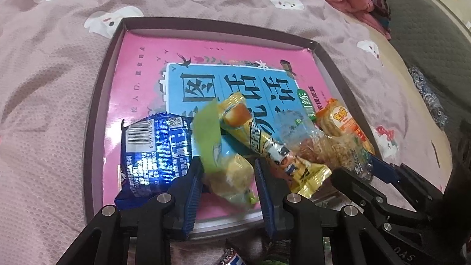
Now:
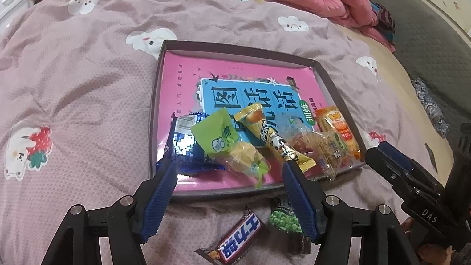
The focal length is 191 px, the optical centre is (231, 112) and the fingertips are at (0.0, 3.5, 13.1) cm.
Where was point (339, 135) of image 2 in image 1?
[358, 139]
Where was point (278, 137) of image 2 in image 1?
[277, 146]
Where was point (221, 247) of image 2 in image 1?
out of view
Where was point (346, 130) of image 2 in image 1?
[357, 130]
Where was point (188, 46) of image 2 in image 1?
[154, 24]
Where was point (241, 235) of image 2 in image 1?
out of view
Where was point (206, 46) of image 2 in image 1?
[178, 23]
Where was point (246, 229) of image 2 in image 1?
out of view
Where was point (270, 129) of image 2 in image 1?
[263, 134]
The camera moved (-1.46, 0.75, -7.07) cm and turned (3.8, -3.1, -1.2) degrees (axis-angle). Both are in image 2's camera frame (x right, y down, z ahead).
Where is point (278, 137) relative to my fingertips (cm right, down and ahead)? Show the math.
In image 1: (277, 146)
Lens distortion: small
Without the rotation = (277, 146) rotated by (-3.8, 3.1, 1.2) degrees = (288, 161)
Shift in y = 161 - 137 = 24 px
Pixels from centre = 161 - 112 = 49 px
Depth = (focal length · move down - pixels from centre · move ahead) / shift = (191 · 0.75 - 49 · (-7.07)) / 24 = (143.25 - (-346.43)) / 24 = 489.68 / 24 = 20.4 cm
Right of the camera = (x - centre x) · depth / focal length = (278 - 231) · 20.4 / 191 = 5.0 cm
Down from the camera = (y - centre y) · depth / focal length = (137 - 112) · 20.4 / 191 = 2.7 cm
From the fingertips = (right, down, depth) - fingertips = (5.0, 2.7, 20.4) - (0.0, 3.5, 13.1) = (5.0, -0.8, 7.3) cm
If I closed now, would that point be between the fingertips? no
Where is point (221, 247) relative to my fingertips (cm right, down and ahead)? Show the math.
In image 1: out of view, so can't triangulate
Depth ≈ 14.0 cm
Right of the camera ≈ -1.0 cm
Down from the camera ≈ 12.1 cm
From the fingertips = (right, down, depth) - fingertips = (-1.0, 12.1, 14.0) - (0.0, 3.5, 13.1) = (-1.0, 8.6, 0.9) cm
If I closed now, would that point be between the fingertips? no
